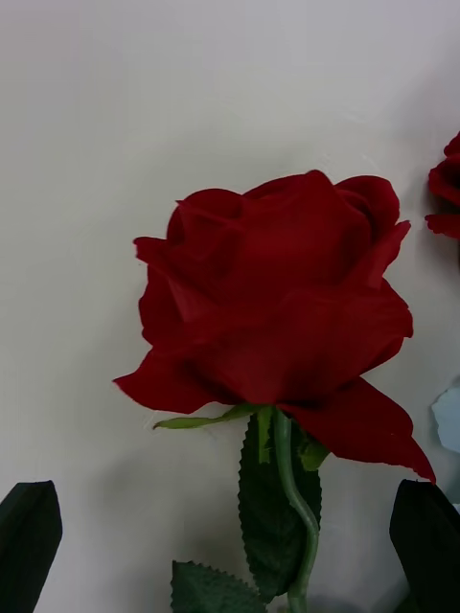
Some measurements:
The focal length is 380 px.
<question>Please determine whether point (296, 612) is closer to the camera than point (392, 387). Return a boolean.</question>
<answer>True</answer>
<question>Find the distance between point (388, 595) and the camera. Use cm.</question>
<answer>15.5 centimeters</answer>
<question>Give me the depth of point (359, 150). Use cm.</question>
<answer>16.3 centimeters</answer>
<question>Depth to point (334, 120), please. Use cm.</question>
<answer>16.2 centimeters</answer>
